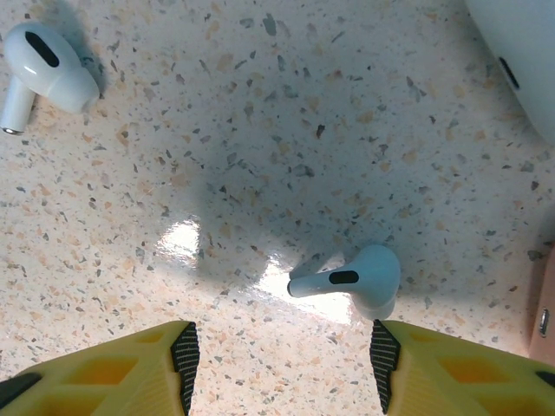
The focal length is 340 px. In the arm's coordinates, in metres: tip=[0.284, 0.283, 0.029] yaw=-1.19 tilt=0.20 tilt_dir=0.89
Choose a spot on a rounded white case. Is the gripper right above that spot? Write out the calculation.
Rounded white case: at (525, 52)
Where the gripper would land: (288, 302)
Gap right in the image: about 0.051 m
Gap up in the image: about 0.070 m
Image right, in the arm's axes = (cos(yaw), sin(yaw)) = (cos(-1.19), sin(-1.19)) = (0.372, -0.928)
Image up, in the arm's axes = (-sin(yaw), cos(yaw)) = (0.928, 0.372)
Move = gap right * image right + gap up * image up = 0.051 * (0.372, -0.928) + 0.070 * (0.928, 0.372) = (0.084, -0.021) m
New position = tip + move = (0.284, 0.283) + (0.084, -0.021) = (0.368, 0.262) m
Distance to move = sqrt(0.084^2 + (-0.021)^2) = 0.087 m
Lined up (within 0.02 m)? 0.087 >= 0.02, so no
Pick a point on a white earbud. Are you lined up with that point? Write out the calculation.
White earbud: at (351, 280)
Where the gripper would land: (288, 302)
Gap right in the image: about 0.018 m
Gap up in the image: about 0.015 m
Image right, in the arm's axes = (cos(yaw), sin(yaw)) = (cos(-1.19), sin(-1.19)) = (0.372, -0.928)
Image up, in the arm's axes = (-sin(yaw), cos(yaw)) = (0.928, 0.372)
Move = gap right * image right + gap up * image up = 0.018 * (0.372, -0.928) + 0.015 * (0.928, 0.372) = (0.021, -0.011) m
New position = tip + move = (0.284, 0.283) + (0.021, -0.011) = (0.305, 0.272) m
Distance to move = sqrt(0.021^2 + (-0.011)^2) = 0.024 m
Lined up (within 0.02 m)? 0.024 >= 0.02, so no
